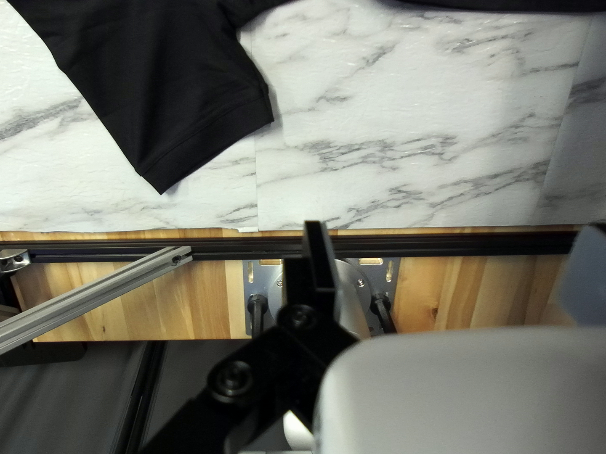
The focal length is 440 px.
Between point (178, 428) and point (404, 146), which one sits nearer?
point (178, 428)

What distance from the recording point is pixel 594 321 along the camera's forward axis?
0.466 feet

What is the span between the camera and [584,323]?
5.71 inches

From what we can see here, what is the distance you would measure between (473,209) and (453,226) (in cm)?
2.8

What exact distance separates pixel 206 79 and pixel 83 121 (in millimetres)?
135

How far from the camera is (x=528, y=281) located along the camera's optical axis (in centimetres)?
57.1

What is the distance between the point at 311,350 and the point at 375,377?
0.025m

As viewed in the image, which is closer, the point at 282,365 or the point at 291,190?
the point at 282,365

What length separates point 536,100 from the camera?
45.6 cm

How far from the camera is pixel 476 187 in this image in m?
0.496

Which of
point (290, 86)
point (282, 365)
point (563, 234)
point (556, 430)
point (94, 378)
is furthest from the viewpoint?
point (94, 378)

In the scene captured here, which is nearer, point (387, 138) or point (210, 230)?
point (387, 138)

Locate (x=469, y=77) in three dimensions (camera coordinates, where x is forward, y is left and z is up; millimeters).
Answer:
(439, -157, 142)

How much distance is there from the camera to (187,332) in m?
0.580

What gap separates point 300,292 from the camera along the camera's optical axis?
4.74 inches

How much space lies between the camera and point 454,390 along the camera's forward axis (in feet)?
0.234

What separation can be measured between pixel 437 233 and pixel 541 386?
46.5cm

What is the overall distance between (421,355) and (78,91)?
1.447 ft

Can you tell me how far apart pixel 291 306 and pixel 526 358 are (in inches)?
2.03

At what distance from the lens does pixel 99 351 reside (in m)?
0.976

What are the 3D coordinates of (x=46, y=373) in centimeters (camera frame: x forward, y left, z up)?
(91.4, 55.8, -31.8)

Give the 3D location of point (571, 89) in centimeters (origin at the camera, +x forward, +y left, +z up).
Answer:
(45.3, -25.6, 13.2)

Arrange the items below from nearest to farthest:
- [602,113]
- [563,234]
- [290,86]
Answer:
1. [290,86]
2. [602,113]
3. [563,234]
